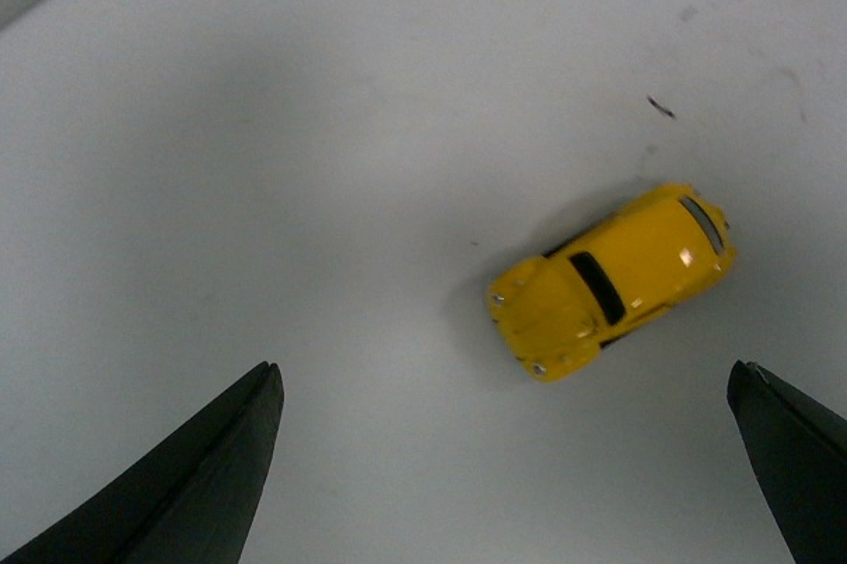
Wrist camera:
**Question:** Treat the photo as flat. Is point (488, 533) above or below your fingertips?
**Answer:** below

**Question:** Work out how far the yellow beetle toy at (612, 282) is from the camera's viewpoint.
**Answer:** ~7.8 inches

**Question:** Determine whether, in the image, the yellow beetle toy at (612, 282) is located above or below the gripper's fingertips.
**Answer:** above

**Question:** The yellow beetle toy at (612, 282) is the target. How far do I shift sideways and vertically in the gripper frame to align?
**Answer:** right 1.9 inches, down 1.5 inches

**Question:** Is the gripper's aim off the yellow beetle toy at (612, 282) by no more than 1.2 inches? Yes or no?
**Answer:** no

